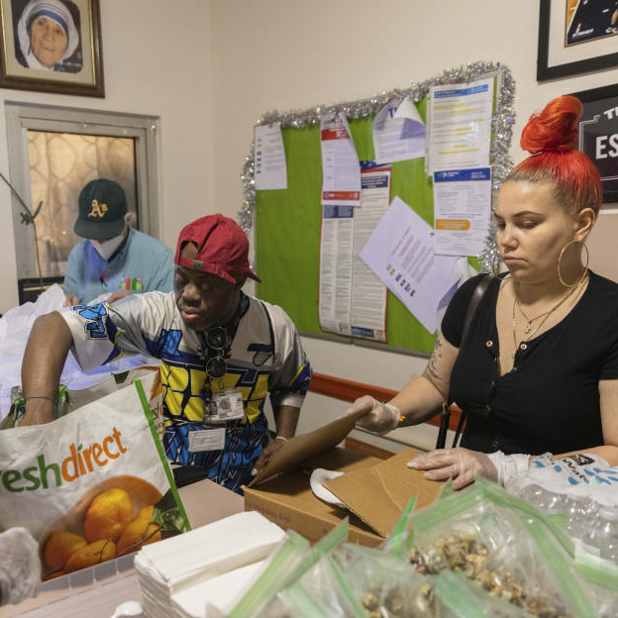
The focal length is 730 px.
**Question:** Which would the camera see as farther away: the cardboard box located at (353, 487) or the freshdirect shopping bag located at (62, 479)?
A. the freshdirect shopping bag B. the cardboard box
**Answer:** B. the cardboard box

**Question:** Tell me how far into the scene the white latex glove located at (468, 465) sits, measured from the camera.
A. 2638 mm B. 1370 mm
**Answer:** B. 1370 mm

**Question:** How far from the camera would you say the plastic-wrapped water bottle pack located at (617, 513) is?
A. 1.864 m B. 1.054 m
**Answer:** B. 1.054 m

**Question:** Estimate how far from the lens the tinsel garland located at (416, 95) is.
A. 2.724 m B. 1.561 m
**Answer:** A. 2.724 m

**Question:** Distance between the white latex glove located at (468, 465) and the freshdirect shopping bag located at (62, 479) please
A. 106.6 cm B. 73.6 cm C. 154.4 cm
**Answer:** B. 73.6 cm

